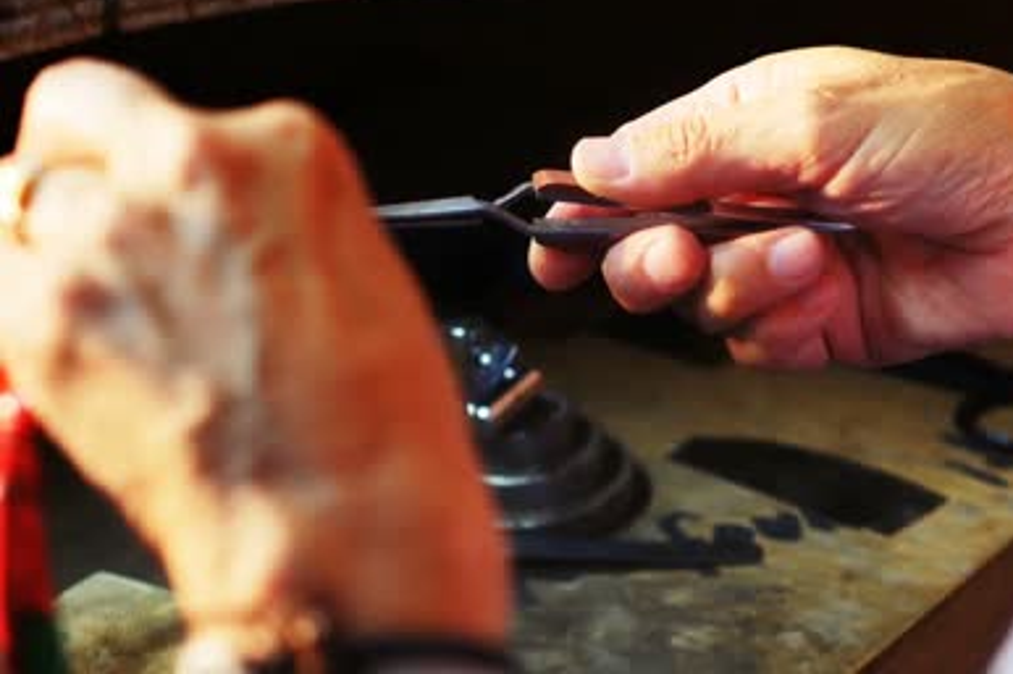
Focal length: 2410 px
<question>what depth is the metal tool seen at x=607, y=224 at
[m] Digits only.</question>
<answer>0.689</answer>
